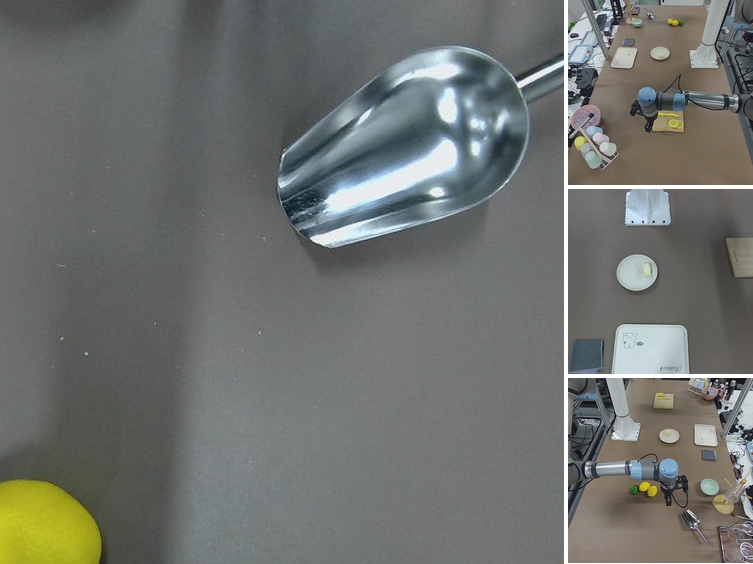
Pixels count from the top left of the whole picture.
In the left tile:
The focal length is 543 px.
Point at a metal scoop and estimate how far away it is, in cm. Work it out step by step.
Position in the image: (404, 146)
Endpoints: (413, 54), (464, 209)
Size in pixels = sqrt((464 - 413)^2 + (209 - 54)^2) = 163 px
Real size ≈ 9.7 cm
Distance = focal length * real size / size in pixels = 543 * 9.7 / 163 = 32.3 cm
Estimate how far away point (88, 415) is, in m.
0.368
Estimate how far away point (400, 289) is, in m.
0.357
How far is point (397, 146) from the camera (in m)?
0.332
